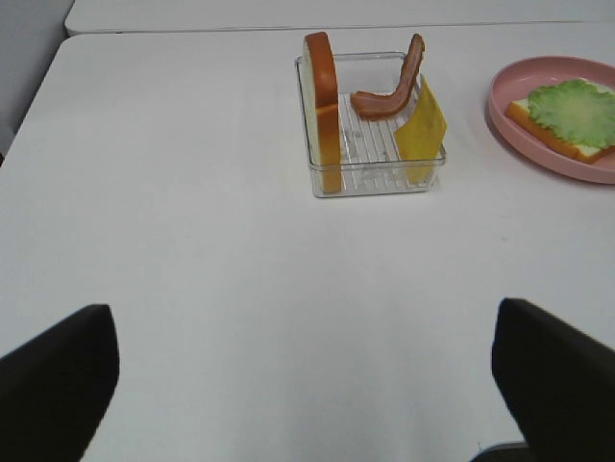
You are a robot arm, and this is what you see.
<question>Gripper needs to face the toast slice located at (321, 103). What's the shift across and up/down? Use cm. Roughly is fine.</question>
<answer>2 centimetres right; 1 centimetre up.</answer>
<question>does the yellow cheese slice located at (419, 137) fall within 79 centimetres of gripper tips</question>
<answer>Yes.</answer>
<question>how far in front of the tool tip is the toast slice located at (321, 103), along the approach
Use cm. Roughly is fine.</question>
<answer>Approximately 32 centimetres.</answer>
